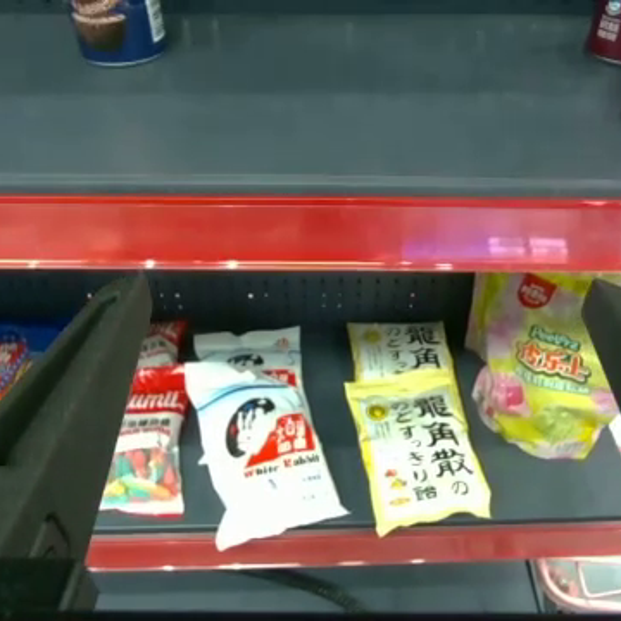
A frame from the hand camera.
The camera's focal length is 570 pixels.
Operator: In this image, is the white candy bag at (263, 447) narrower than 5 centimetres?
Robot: no
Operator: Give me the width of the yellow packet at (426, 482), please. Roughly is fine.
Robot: approximately 11 centimetres
